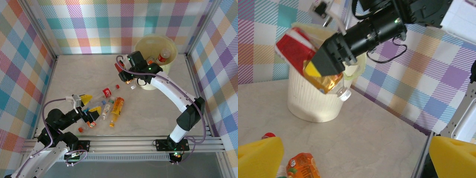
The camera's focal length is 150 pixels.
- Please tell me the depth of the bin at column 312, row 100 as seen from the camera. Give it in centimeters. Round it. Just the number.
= 49
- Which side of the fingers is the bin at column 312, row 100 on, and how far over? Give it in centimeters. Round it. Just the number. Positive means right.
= -14
